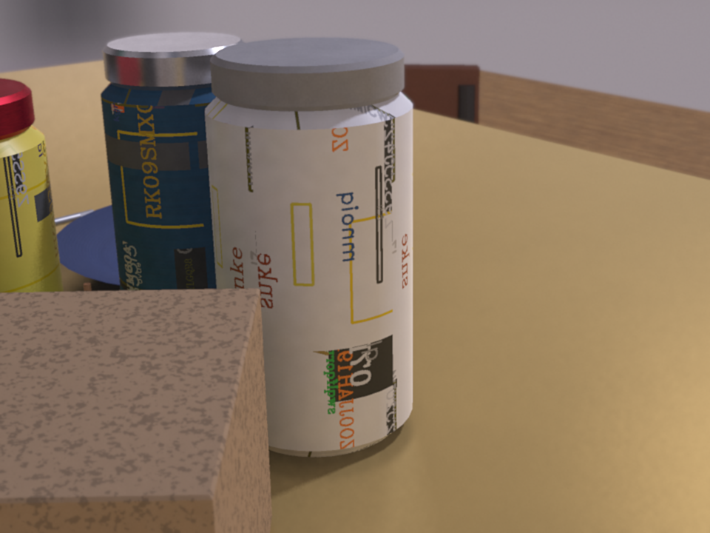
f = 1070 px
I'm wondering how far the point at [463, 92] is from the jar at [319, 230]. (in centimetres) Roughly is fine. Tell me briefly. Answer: Straight line: 143 centimetres.
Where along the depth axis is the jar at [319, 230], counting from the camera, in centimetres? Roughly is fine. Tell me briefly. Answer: Maybe 36 centimetres.
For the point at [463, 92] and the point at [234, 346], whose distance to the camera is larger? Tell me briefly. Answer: The point at [463, 92], I'd say.
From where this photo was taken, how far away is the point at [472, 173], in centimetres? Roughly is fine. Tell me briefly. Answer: 77 centimetres.
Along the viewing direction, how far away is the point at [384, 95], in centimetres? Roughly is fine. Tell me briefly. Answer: Depth: 36 centimetres.
